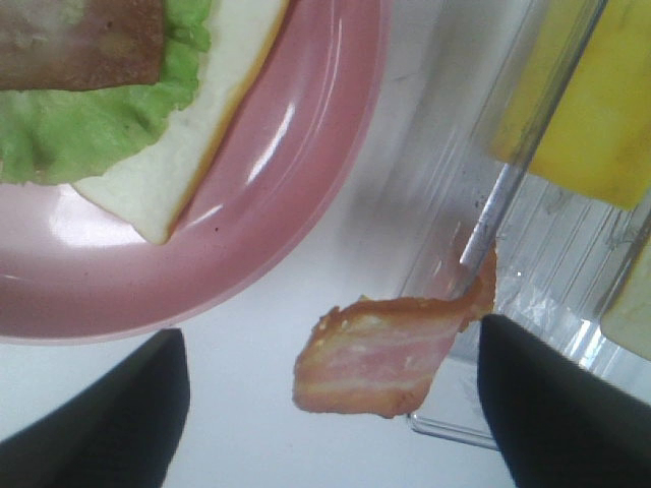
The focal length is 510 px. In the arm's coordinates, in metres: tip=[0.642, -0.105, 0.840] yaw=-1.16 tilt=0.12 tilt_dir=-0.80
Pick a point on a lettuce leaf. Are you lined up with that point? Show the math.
Lettuce leaf: at (62, 136)
Going straight down, the gripper lands at: (315, 310)
Gap right in the picture ≈ -0.073 m
Gap up in the picture ≈ 0.042 m
Picture right, in the arm's axes = (cos(yaw), sin(yaw)) = (cos(-1.16), sin(-1.16)) = (0.399, -0.917)
Picture up, in the arm's axes = (-sin(yaw), cos(yaw)) = (0.917, 0.399)
Move = gap right · picture right + gap up · picture up = -0.073 · (0.399, -0.917) + 0.042 · (0.917, 0.399) = (0.009, 0.084) m
New position = tip + move = (0.642, -0.105) + (0.009, 0.084) = (0.651, -0.021) m
Distance to move = √(0.009² + 0.084²) = 0.084 m
Lined up (within 0.02 m)? 0.084 ≥ 0.02, so no
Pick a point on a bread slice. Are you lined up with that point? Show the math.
Bread slice: at (148, 188)
Going straight down, the gripper lands at: (315, 310)
Gap right in the picture ≈ -0.051 m
Gap up in the picture ≈ 0.024 m
Picture right, in the arm's axes = (cos(yaw), sin(yaw)) = (cos(-1.16), sin(-1.16)) = (0.399, -0.917)
Picture up, in the arm's axes = (-sin(yaw), cos(yaw)) = (0.917, 0.399)
Move = gap right · picture right + gap up · picture up = -0.051 · (0.399, -0.917) + 0.024 · (0.917, 0.399) = (0.002, 0.056) m
New position = tip + move = (0.642, -0.105) + (0.002, 0.056) = (0.644, -0.049) m
Distance to move = √(0.002² + 0.056²) = 0.056 m
Lined up (within 0.02 m)? 0.056 ≥ 0.02, so no
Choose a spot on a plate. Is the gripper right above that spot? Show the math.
Plate: at (82, 279)
Going straight down, the gripper lands at: (315, 310)
Gap right in the picture ≈ -0.080 m
Gap up in the picture ≈ -0.012 m (measured in the arm's xy plane; from this camera angle, the point appears above the landing spot)
Picture right, in the arm's axes = (cos(yaw), sin(yaw)) = (cos(-1.16), sin(-1.16)) = (0.399, -0.917)
Picture up, in the arm's axes = (-sin(yaw), cos(yaw)) = (0.917, 0.399)
Move = gap right · picture right + gap up · picture up = -0.080 · (0.399, -0.917) + (-0.012) · (0.917, 0.399) = (-0.043, 0.069) m
New position = tip + move = (0.642, -0.105) + (-0.043, 0.069) = (0.599, -0.036) m
Distance to move = √((-0.043)² + 0.069²) = 0.081 m
Lined up (within 0.02 m)? 0.081 ≥ 0.02, so no
